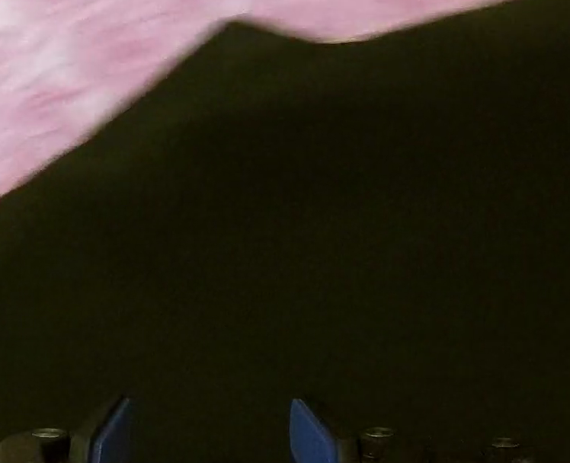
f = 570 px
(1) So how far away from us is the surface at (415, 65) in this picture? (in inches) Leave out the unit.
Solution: 8.9
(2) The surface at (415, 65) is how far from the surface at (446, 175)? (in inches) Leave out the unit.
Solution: 2.0
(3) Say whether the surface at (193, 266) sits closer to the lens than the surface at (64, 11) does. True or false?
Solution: True
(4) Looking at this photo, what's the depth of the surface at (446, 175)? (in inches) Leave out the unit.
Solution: 8.3
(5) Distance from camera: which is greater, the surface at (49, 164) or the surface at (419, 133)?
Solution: surface at (49, 164)
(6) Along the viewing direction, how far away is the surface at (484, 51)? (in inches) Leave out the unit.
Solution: 8.7
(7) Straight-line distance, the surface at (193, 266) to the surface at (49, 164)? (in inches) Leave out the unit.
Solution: 4.6
